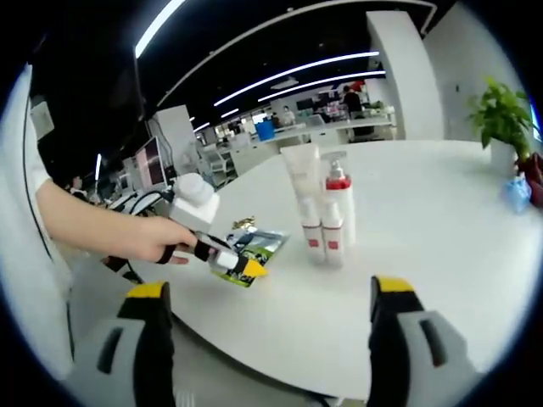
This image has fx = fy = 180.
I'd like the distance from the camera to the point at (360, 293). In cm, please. 20.1 cm
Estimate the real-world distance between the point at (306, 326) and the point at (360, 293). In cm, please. 8.6 cm
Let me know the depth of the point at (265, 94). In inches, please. 195.7 in
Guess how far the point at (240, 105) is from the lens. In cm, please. 515.3 cm
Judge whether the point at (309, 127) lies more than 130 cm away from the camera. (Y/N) Y
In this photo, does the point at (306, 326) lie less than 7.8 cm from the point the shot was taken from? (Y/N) N
